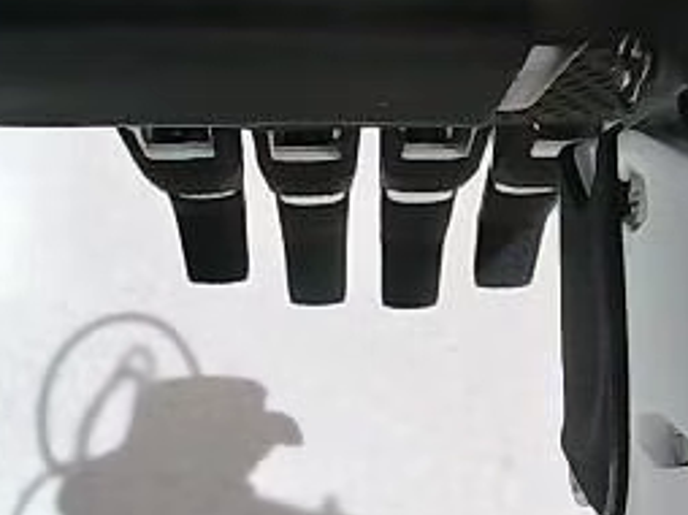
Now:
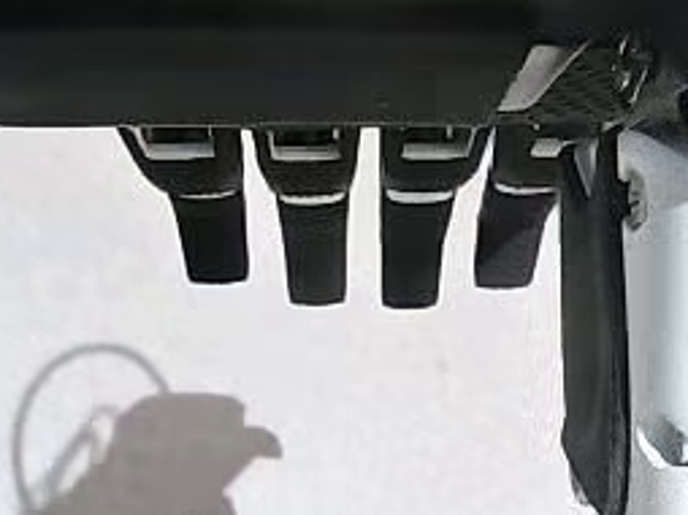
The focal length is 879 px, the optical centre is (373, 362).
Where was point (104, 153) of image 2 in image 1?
hidden
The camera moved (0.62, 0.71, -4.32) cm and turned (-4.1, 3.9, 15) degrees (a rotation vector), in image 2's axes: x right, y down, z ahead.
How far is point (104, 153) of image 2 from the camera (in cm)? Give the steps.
Same point in image 1: hidden, so can't triangulate
Depth: about 65.2 cm
